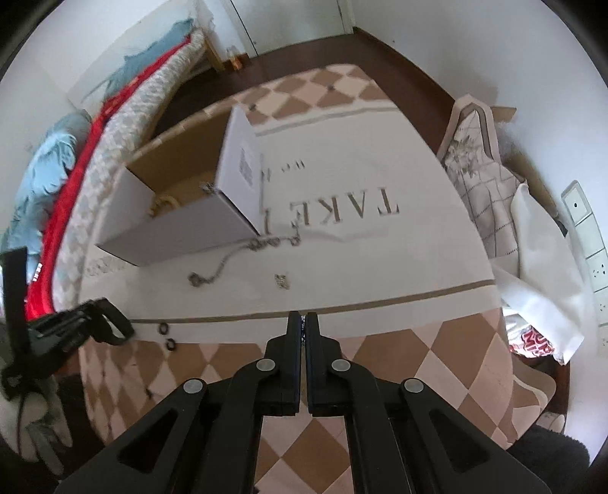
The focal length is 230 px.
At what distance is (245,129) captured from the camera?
0.21 meters

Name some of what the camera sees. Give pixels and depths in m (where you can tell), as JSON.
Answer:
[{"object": "small clip", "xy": [282, 281], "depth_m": 0.193}, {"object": "box", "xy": [182, 235], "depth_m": 0.193}, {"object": "wall socket strip", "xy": [585, 228]}]

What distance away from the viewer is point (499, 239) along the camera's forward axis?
0.38 meters

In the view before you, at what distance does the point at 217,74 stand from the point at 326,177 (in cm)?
213.8

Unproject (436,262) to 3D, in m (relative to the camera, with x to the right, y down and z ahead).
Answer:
(0.107, 0.003, 0.167)

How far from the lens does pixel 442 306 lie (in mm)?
154

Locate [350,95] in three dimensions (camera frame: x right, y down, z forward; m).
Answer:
(0.066, -0.223, 0.261)

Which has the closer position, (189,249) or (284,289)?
(284,289)

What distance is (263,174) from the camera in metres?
0.24

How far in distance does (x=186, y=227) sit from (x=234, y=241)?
0.05m

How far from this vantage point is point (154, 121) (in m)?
0.65

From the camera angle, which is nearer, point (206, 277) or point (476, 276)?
point (476, 276)

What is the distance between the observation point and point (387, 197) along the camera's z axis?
0.644 feet

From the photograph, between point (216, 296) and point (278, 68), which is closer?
point (216, 296)

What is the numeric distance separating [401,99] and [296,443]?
1228mm

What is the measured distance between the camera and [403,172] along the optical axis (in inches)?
7.92

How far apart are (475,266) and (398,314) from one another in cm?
7.9

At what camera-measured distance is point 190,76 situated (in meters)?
1.52
